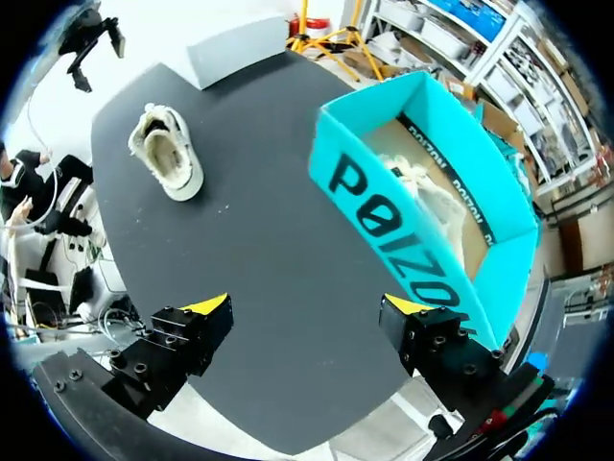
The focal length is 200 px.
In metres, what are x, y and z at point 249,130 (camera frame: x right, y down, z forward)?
(-0.111, -0.191, 0.355)

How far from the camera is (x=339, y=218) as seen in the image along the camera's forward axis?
1.073 feet

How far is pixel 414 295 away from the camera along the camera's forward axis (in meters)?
0.280

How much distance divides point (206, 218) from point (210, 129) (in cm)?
19.5

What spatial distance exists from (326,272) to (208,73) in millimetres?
525

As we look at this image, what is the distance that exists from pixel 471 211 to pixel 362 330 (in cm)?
35.6

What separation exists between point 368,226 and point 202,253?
258mm

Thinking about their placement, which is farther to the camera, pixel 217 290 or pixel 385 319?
pixel 217 290

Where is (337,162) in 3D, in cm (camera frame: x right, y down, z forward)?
(3.8, -8.0, 24.1)

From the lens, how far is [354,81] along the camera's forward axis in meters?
1.480

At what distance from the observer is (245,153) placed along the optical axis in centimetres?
34.1

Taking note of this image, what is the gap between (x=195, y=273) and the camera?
28.3cm

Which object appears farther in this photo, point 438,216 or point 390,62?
point 390,62

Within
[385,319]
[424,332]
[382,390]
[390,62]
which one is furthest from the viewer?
[390,62]

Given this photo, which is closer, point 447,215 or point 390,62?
point 447,215

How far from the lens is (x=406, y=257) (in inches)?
9.56

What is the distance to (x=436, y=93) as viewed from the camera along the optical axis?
26.8 centimetres

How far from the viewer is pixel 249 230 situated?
0.308m

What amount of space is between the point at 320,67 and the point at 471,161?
44.8cm

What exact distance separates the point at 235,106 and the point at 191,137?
4.68 inches

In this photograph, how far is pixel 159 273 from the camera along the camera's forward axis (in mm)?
274

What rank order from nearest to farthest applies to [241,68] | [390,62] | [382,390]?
[382,390], [241,68], [390,62]

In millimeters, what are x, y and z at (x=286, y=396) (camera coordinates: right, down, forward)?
(-33, 278, 248)
